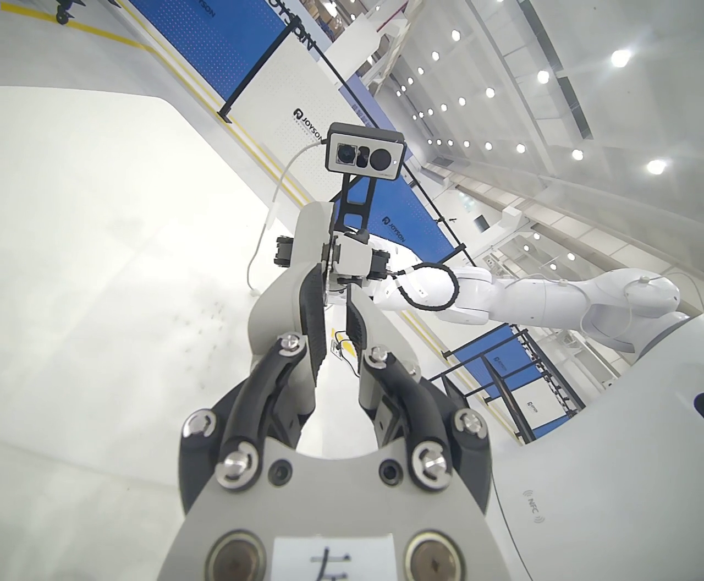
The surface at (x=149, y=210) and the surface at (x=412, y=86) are 42.2 feet apart.
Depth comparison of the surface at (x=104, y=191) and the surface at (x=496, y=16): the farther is the surface at (x=496, y=16).
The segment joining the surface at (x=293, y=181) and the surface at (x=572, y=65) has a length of 25.1 feet.
